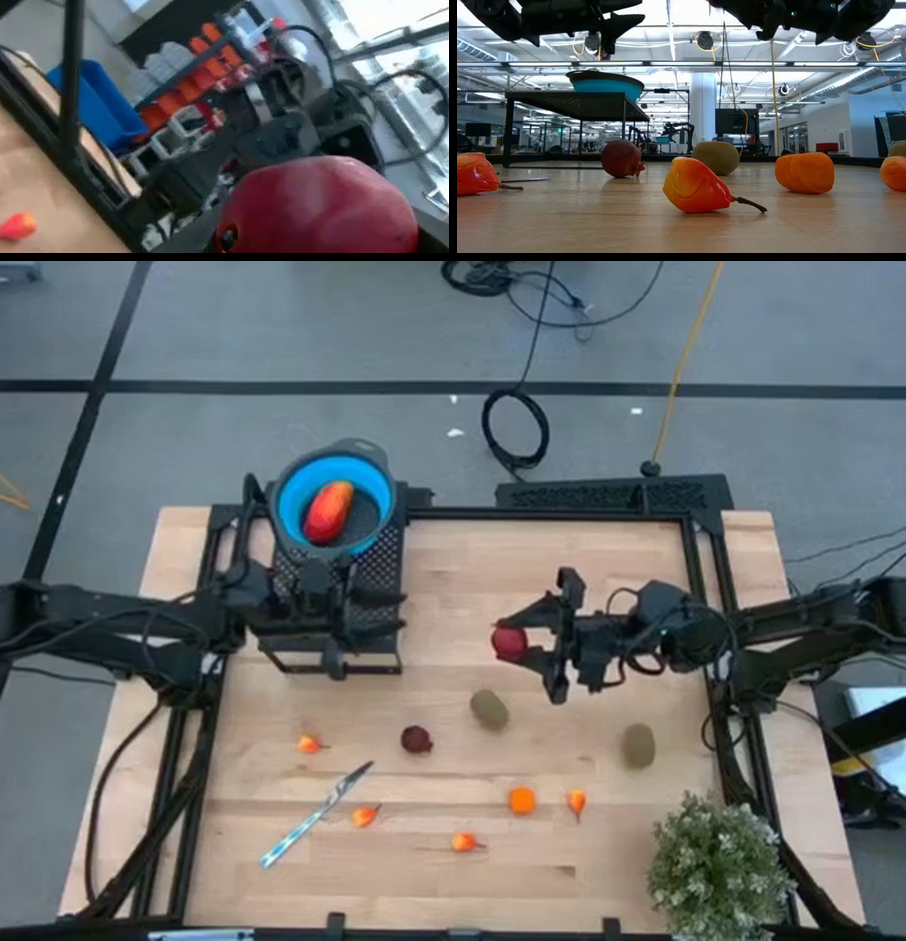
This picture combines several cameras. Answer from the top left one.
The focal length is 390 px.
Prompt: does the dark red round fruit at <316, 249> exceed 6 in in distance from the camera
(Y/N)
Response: N

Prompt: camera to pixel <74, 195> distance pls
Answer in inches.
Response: 22.9

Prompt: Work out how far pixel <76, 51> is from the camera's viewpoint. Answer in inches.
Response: 22.7

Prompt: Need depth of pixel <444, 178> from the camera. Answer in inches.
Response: 162.7

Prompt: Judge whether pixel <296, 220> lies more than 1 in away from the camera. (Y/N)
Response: Y

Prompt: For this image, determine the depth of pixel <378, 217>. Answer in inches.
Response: 3.0

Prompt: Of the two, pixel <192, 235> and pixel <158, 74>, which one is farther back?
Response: pixel <158, 74>

